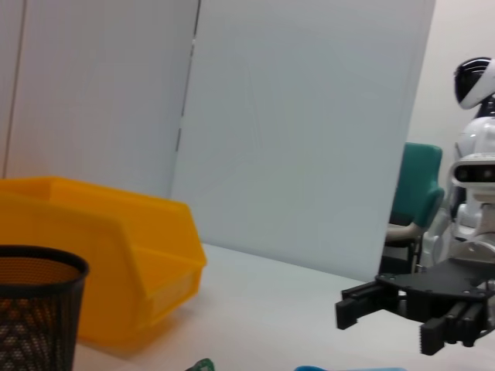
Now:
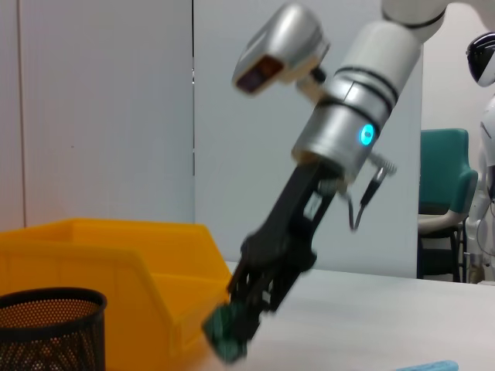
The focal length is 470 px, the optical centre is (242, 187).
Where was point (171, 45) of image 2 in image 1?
[175, 16]
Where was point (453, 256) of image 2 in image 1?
[407, 267]
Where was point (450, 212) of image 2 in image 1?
[413, 224]
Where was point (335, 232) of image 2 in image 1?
[306, 229]
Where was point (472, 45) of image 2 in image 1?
[461, 66]
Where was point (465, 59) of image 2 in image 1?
[452, 80]
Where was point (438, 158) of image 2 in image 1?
[411, 171]
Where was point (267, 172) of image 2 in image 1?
[250, 160]
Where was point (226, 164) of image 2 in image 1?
[210, 145]
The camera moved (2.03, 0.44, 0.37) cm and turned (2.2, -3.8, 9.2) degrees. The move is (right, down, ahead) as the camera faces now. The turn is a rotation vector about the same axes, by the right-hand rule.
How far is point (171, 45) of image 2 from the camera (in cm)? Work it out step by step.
Match in image 1: (175, 16)
Lens distortion: small
Corrected for the turn = (175, 16) rotated by (-2.2, 3.8, -9.2) degrees = (183, 48)
Shift in x = 183 - 171 = 12 px
Pixels from centre = 183 - 242 = -59 px
Depth = (focal length * move right - pixels from centre * move ahead) / shift = (470 * 2.03 - (-59) * 0.37) / 12 = (954.1 - (-21.83)) / 12 = 975.93 / 12 = 81.3 cm
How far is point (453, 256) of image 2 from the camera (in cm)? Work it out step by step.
Match in image 1: (407, 267)
Lens distortion: small
Corrected for the turn = (407, 267) rotated by (-2.2, 3.8, -9.2) degrees = (457, 257)
Shift in x = 457 - 453 = 4 px, too small to triangulate
Depth ≈ 190.3 cm
